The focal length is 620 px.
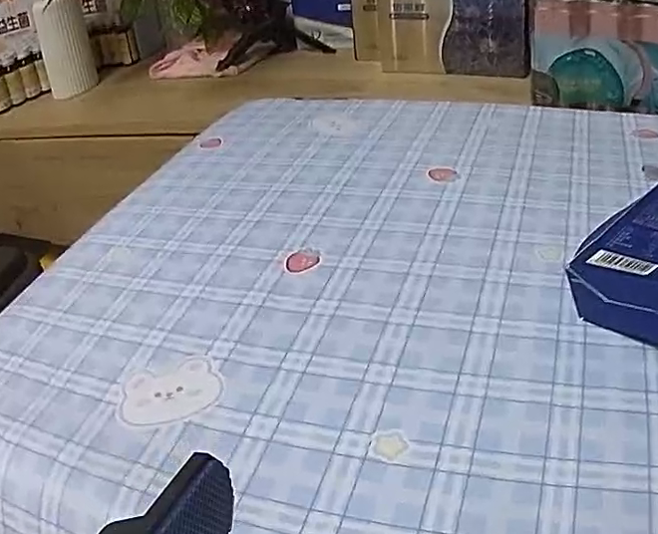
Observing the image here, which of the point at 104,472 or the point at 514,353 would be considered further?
the point at 514,353

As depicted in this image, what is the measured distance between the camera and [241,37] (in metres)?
1.003

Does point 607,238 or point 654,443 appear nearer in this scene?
point 654,443

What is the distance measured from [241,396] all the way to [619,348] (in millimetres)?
216

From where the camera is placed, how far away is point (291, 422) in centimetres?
31.6

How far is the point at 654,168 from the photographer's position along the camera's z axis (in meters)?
0.487

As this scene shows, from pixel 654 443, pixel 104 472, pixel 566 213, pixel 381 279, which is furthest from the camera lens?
pixel 566 213

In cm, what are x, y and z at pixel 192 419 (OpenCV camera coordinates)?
(-7.8, 8.3, 32.8)

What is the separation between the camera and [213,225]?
0.502 meters

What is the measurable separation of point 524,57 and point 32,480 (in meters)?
0.760

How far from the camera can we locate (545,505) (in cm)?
24.8

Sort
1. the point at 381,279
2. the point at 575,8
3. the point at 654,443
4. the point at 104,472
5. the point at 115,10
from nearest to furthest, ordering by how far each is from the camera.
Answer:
the point at 654,443 → the point at 104,472 → the point at 381,279 → the point at 575,8 → the point at 115,10

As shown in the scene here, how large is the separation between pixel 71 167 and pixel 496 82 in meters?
0.708

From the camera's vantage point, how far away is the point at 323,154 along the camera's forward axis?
23.05 inches

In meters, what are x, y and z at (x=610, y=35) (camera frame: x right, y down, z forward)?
(0.292, -0.255, 0.577)

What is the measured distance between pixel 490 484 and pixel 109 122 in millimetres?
848

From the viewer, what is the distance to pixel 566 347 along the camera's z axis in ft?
1.076

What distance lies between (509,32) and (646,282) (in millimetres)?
584

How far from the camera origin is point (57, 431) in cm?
33.2

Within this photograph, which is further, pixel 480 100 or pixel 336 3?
pixel 336 3

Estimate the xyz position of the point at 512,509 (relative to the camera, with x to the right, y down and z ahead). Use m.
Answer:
(0.078, 0.109, 0.250)

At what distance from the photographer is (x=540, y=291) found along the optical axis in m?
0.371

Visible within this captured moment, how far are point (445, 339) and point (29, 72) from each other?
110.9 cm
